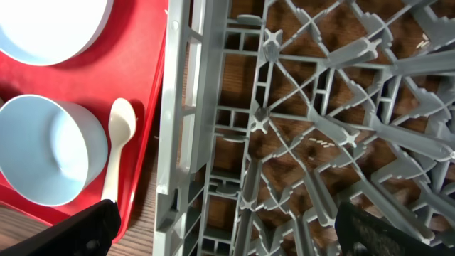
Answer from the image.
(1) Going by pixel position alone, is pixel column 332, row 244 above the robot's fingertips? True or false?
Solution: False.
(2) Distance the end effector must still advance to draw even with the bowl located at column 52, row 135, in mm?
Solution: Approximately 177 mm.
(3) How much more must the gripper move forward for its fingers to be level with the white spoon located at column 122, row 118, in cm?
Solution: Approximately 15.9 cm.
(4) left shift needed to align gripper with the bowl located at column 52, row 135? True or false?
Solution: True.
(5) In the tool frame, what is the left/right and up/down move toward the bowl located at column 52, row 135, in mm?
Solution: 212 mm to the left and 54 mm down.
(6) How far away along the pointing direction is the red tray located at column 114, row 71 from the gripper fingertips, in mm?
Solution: Approximately 183 mm.
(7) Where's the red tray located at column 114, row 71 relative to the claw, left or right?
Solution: Left.
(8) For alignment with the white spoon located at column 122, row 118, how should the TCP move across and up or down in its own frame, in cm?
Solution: 11.3 cm to the left and 2.4 cm down.
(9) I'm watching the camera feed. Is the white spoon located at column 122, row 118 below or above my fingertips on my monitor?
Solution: Above.
